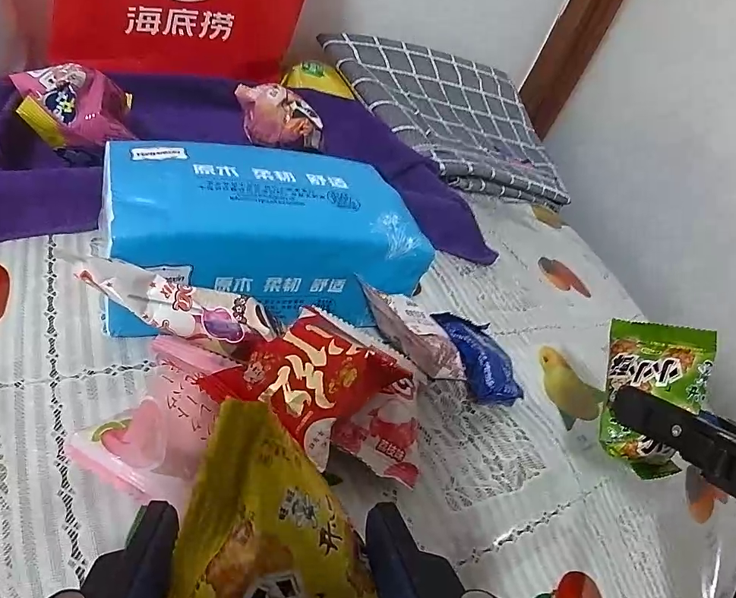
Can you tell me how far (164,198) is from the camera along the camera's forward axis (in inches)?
6.86

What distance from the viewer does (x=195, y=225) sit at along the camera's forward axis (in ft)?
0.563

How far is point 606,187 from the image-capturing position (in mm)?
670

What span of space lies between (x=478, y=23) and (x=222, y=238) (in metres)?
0.617

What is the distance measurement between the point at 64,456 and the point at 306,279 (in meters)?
0.127

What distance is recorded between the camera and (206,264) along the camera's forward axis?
0.181 meters

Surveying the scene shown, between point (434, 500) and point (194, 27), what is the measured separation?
16.26 inches

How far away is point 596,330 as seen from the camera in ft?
1.281

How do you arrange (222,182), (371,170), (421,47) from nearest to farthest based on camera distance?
(222,182) → (371,170) → (421,47)

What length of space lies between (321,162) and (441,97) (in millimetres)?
388

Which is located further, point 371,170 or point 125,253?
point 371,170

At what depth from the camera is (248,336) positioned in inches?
6.77

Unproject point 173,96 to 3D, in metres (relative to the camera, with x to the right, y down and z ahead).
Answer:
(-0.163, -0.194, 0.373)

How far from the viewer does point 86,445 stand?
123mm

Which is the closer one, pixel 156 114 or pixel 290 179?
pixel 290 179

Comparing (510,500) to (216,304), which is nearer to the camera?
(216,304)

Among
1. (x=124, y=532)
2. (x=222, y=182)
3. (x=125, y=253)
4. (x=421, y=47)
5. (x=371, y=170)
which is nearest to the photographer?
(x=124, y=532)

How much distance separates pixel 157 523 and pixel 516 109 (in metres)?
0.728

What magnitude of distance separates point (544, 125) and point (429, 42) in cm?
26.1

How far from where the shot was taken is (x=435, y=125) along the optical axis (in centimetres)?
50.8

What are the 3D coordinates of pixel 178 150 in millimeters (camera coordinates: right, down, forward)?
(-86, -75, 205)

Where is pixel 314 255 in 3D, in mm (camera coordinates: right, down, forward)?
(-23, -19, 205)

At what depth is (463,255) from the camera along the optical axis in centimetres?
36.4
